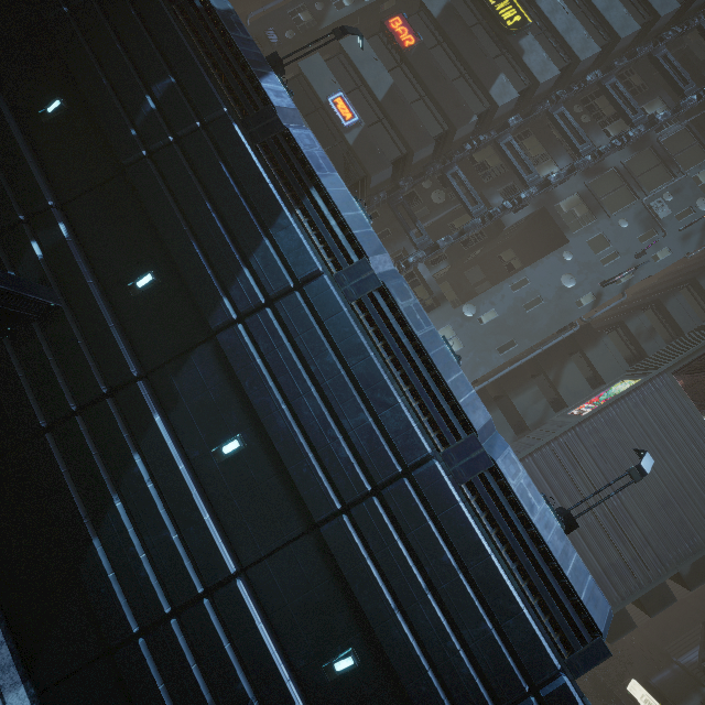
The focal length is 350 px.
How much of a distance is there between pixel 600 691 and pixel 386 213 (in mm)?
48383

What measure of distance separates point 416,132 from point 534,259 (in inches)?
527

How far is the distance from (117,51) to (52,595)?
1615 cm

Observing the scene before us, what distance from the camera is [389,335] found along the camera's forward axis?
10.3m

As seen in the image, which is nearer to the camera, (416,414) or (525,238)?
(416,414)

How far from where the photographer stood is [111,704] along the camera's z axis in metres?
8.95

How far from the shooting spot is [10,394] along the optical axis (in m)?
9.84

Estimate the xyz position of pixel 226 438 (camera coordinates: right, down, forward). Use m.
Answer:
(-3.50, 2.40, 9.78)

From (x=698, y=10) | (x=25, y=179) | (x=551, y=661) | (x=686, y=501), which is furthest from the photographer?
(x=698, y=10)

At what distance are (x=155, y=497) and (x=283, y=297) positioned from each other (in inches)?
252

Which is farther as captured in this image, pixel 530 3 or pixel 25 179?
pixel 530 3

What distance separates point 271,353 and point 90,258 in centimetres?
629

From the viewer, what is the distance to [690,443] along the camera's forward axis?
20.0m

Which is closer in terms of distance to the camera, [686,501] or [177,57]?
[177,57]

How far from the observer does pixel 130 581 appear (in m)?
9.13

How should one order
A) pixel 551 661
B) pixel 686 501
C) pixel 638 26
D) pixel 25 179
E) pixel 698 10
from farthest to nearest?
pixel 698 10, pixel 638 26, pixel 686 501, pixel 25 179, pixel 551 661

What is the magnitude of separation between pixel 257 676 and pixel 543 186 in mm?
26777

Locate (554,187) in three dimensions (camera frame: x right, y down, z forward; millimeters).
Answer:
(13727, -11183, 23938)

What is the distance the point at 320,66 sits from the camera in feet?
72.0

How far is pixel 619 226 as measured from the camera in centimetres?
2334

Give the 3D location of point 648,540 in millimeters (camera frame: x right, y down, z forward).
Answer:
(16244, 10315, 19359)

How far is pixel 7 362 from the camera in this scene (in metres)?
9.96

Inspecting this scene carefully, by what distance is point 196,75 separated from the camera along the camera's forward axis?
11.1 m
